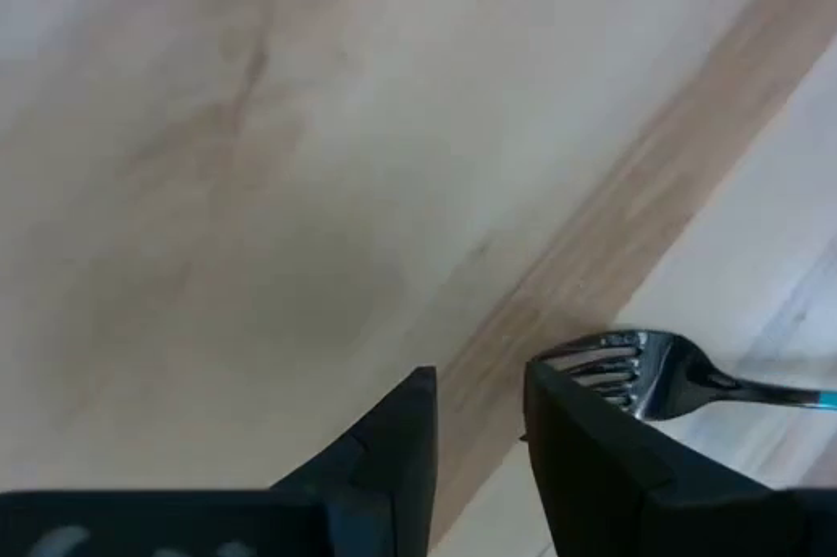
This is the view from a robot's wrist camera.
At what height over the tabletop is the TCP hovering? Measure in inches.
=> About 0.6 in.
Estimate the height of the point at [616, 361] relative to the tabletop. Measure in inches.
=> About 0.0 in.
